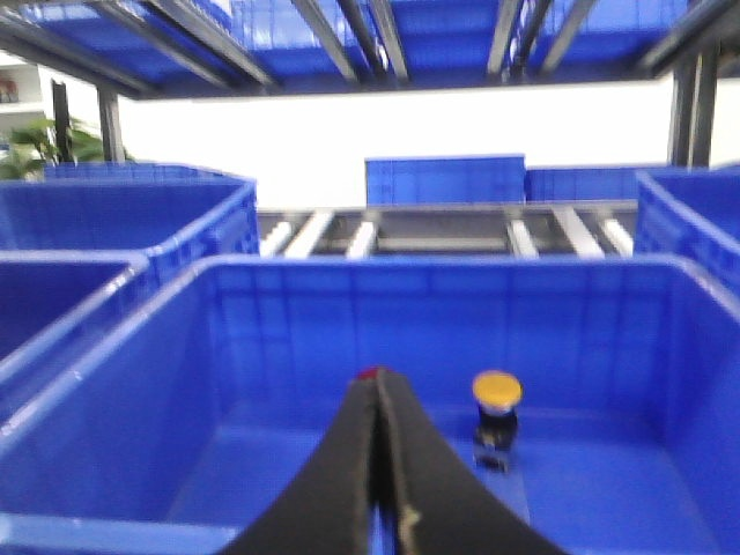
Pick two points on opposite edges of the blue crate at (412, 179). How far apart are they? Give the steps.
True size ~ 33.3 cm
Opposite edges: (367, 182), (524, 178)
Size in the image = sqrt((524 - 367)**2 + (182 - 178)**2) = 157 px
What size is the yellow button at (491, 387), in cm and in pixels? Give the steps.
True size ~ 3.7 cm
Opposite edges: (473, 384), (521, 394)
Size in the image = sqrt((521 - 473)**2 + (394 - 384)**2) = 49 px
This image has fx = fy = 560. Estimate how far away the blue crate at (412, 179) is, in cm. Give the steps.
Distance = focal length * true size / size in the image = 560 * 33.3 / 157 = 118.8 cm
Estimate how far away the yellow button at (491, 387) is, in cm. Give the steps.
Distance = focal length * true size / size in the image = 560 * 3.7 / 49 = 42.3 cm
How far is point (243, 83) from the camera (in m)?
1.675
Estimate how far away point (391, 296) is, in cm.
48.5
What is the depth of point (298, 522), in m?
0.068
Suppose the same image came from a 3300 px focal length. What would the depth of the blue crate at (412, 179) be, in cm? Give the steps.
Distance = focal length * true size / size in the image = 3300 * 33.3 / 157 = 699.9 cm
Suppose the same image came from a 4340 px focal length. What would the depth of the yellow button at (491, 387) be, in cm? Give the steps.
Distance = focal length * true size / size in the image = 4340 * 3.7 / 49 = 327.7 cm
